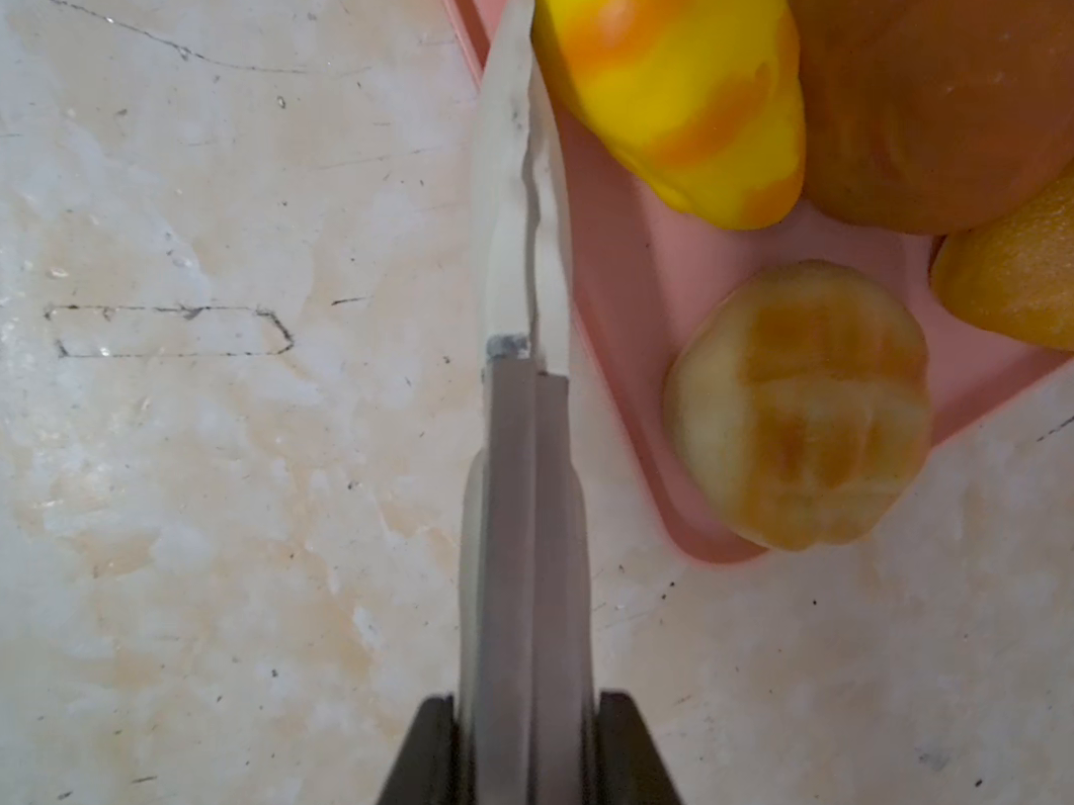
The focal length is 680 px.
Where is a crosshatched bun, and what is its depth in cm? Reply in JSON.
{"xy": [796, 405], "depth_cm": 18.2}
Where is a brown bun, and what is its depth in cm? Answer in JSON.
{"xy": [960, 38], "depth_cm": 15.9}
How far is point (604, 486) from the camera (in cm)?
22.6
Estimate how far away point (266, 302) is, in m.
0.180
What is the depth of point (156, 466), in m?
0.184
